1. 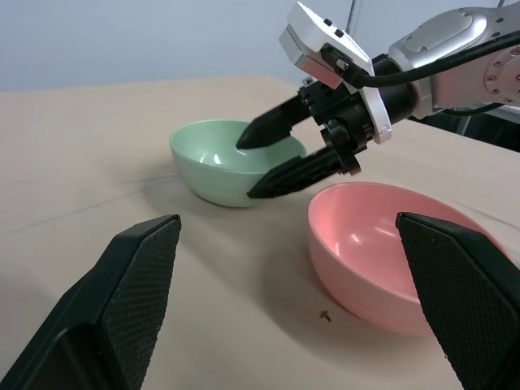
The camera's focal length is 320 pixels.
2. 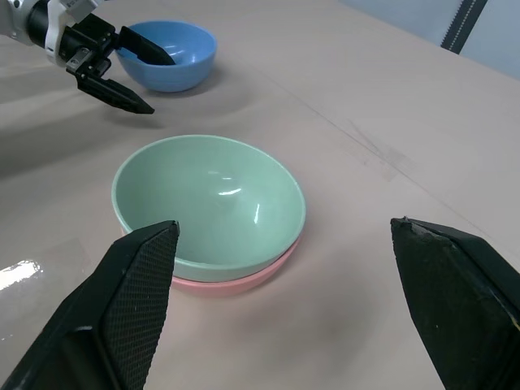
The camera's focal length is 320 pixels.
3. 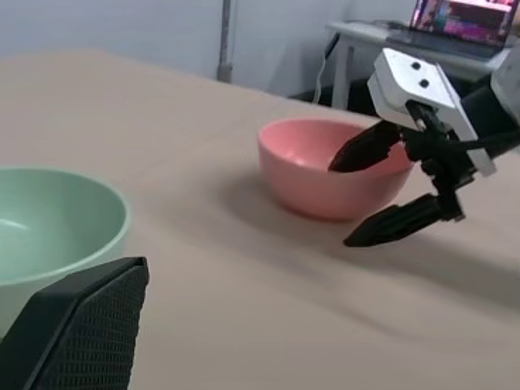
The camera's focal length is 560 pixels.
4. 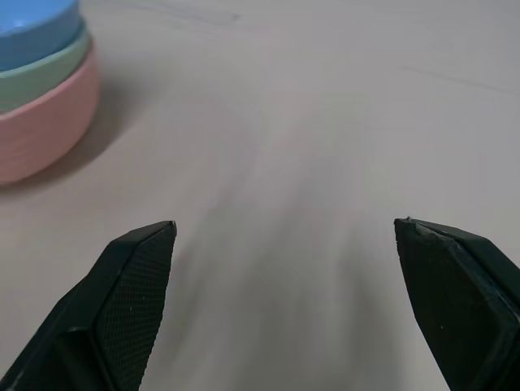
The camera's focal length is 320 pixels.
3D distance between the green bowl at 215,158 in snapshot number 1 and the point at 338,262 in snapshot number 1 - 8 inches
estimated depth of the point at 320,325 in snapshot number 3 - 13 inches
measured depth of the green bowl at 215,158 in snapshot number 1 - 14 inches
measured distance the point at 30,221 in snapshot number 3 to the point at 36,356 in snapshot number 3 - 13 inches
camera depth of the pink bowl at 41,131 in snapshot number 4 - 6 inches
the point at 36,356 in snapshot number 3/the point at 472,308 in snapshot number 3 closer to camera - The point at 36,356 in snapshot number 3
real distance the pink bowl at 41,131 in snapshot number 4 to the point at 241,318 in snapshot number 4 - 5 inches
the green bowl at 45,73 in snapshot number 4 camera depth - 6 inches
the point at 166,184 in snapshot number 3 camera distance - 20 inches
